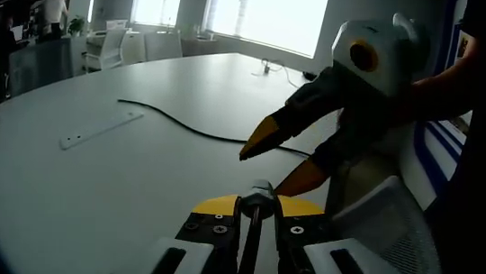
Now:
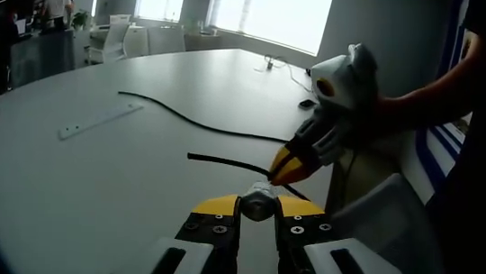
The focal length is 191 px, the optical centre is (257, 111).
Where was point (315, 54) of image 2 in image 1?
[311, 56]
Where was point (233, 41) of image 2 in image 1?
[230, 46]
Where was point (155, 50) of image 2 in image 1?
[152, 56]
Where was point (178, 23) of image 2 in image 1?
[175, 28]
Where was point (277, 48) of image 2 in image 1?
[274, 51]
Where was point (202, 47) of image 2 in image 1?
[199, 52]
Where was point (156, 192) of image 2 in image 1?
[158, 199]
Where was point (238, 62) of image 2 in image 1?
[235, 67]
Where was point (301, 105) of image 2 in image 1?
hidden
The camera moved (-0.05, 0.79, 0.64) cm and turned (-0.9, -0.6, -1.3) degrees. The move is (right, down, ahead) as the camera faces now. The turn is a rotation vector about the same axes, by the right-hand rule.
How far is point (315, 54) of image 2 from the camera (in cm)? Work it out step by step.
In image 1: (311, 56)
Lens distortion: small
With the camera's turn undone = (311, 56) rotated by (0.9, 0.6, 1.3) degrees = (315, 54)
Shift in x = 315 - 315 = 0 px, too small to triangulate
Estimated depth ~ 229.2 cm
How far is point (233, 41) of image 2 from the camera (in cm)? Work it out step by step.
In image 1: (230, 46)
Lens distortion: small
With the camera's turn undone = (230, 46) rotated by (0.9, 0.6, 1.3) degrees = (233, 42)
Shift in y = 42 - 41 = 1 px, too small to triangulate
Estimated depth ~ 271.4 cm
